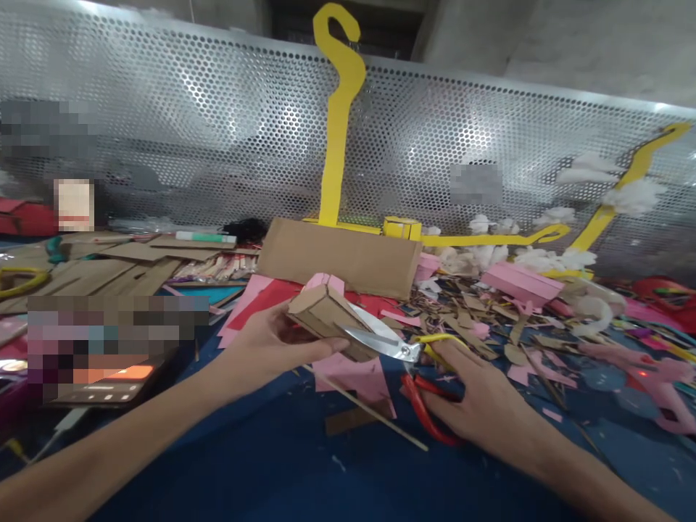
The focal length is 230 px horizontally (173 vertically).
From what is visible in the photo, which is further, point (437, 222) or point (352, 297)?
point (437, 222)

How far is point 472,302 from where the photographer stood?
451 millimetres

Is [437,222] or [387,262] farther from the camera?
[437,222]

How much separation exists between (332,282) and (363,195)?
0.284m

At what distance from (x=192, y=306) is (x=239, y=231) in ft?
1.030

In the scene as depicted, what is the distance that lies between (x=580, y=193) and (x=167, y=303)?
0.854 m

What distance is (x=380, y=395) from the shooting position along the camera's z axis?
26.8 cm

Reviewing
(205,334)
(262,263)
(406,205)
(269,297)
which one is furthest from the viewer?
(406,205)

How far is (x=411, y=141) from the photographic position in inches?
17.82

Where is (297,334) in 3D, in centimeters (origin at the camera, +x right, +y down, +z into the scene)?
(-5.5, 10.6, 25.2)

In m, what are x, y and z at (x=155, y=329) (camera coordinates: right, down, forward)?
(-0.237, 0.112, 0.285)

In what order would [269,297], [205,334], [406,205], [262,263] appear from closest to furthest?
[205,334] < [269,297] < [262,263] < [406,205]

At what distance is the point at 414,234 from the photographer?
49.5 centimetres

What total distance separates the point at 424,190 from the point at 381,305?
353 mm

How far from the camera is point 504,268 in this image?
0.495 metres

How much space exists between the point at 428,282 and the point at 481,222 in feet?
0.711

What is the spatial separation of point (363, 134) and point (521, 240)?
48.2cm

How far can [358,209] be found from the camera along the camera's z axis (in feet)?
1.787

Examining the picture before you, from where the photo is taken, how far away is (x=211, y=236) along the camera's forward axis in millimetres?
524

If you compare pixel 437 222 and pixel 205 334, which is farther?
pixel 437 222

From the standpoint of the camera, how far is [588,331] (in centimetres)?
42.0

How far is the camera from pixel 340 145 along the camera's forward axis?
0.407 meters

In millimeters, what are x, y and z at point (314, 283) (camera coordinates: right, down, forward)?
(-59, 52, 399)
